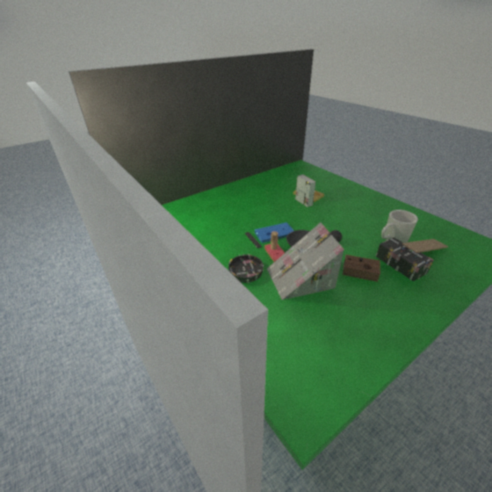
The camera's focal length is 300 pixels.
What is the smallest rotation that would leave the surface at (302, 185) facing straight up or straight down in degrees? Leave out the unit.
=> 89
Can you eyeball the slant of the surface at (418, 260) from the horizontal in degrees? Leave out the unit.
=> 0
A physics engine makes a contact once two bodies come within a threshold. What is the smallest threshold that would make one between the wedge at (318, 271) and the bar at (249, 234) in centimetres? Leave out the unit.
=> 9.9
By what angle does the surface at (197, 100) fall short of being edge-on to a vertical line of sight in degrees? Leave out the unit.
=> 0
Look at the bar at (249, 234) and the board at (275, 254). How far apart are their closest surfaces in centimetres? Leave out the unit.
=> 1.2
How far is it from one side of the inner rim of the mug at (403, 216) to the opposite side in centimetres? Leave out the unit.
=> 7.0
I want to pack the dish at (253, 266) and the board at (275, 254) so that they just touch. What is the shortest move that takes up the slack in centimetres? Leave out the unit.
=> 4.3
